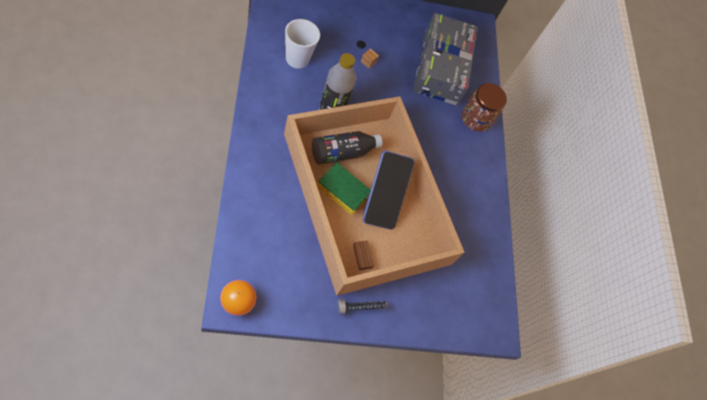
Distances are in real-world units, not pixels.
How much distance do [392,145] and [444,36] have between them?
310mm

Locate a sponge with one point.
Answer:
(343, 188)

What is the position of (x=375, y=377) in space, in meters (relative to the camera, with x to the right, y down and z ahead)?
(0.076, 0.610, 2.100)

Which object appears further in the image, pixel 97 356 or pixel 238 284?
pixel 97 356

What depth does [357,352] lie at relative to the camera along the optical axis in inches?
83.64

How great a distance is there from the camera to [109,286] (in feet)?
6.71

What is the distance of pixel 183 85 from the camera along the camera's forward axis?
2.43m

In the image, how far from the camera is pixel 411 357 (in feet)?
7.08

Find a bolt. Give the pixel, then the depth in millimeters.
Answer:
(358, 305), 1194 millimeters

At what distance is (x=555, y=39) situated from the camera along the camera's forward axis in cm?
163.5

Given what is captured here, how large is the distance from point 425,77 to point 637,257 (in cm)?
59.7

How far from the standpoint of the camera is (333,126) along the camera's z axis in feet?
4.49

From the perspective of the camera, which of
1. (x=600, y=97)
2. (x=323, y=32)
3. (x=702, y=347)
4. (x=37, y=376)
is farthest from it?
(x=702, y=347)

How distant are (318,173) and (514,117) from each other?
30.70 inches

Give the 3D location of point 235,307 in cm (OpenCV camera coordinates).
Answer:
(-21.4, 19.5, 111.4)

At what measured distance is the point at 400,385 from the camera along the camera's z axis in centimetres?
210.6

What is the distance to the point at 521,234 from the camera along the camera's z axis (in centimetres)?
168.7

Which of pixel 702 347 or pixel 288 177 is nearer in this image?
pixel 288 177

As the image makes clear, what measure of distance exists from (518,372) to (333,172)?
759 millimetres
